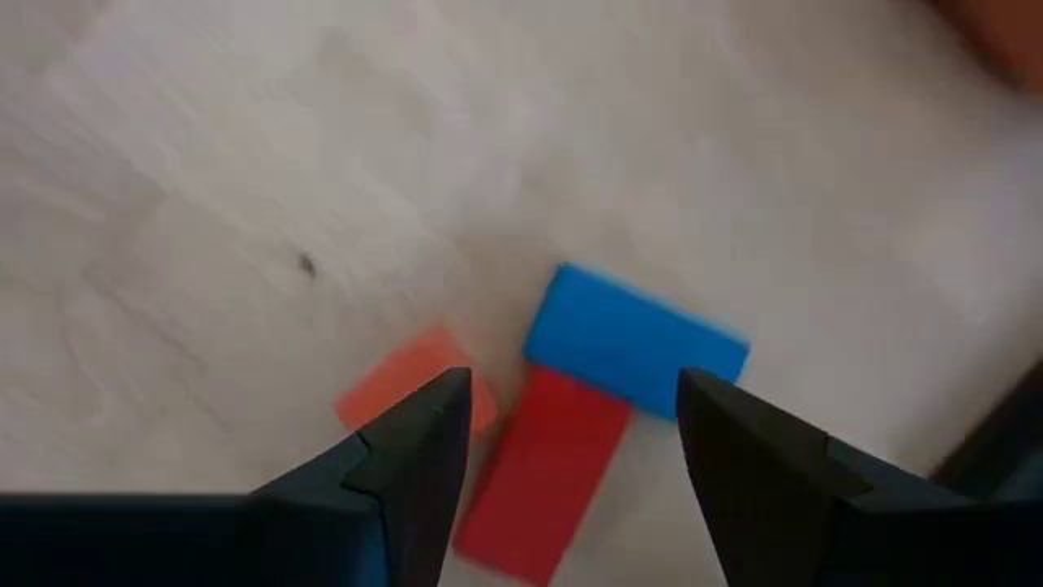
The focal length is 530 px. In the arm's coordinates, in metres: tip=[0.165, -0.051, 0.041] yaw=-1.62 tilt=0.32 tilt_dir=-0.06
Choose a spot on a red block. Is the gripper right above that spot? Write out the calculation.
Red block: pixel (546, 465)
Going straight down, the gripper lands at: (561, 357)
Gap right in the picture ≈ -0.005 m
Gap up in the picture ≈ -0.030 m
Picture right, in the arm's axes = (cos(yaw), sin(yaw)) = (cos(-1.62), sin(-1.62)) = (-0.049, -0.999)
Picture up, in the arm's axes = (-sin(yaw), cos(yaw)) = (0.999, -0.049)
Move = gap right · picture right + gap up · picture up = -0.005 · (-0.049, -0.999) + (-0.030) · (0.999, -0.049) = (-0.030, 0.006) m
Target = tip + move = (0.165, -0.051) + (-0.030, 0.006) = (0.135, -0.045) m
Distance to move = √((-0.030)² + 0.006²) = 0.031 m
Lined up (within 0.02 m)? 0.031 ≥ 0.02, so no
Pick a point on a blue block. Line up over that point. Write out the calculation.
Blue block: pixel (634, 341)
Going straight down, the gripper lands at: (561, 357)
Gap right in the picture ≈ 0.020 m
Gap up in the picture ≈ 0.005 m
Picture right, in the arm's axes = (cos(yaw), sin(yaw)) = (cos(-1.62), sin(-1.62)) = (-0.049, -0.999)
Picture up, in the arm's axes = (-sin(yaw), cos(yaw)) = (0.999, -0.049)
Move = gap right · picture right + gap up · picture up = 0.020 · (-0.049, -0.999) + 0.005 · (0.999, -0.049) = (0.004, -0.020) m
Target = tip + move = (0.165, -0.051) + (0.004, -0.020) = (0.169, -0.071) m
Distance to move = √(0.004² + (-0.020)²) = 0.02040 m
Lined up before moving (within 0.02 m)? 0.02040 ≥ 0.02, so no
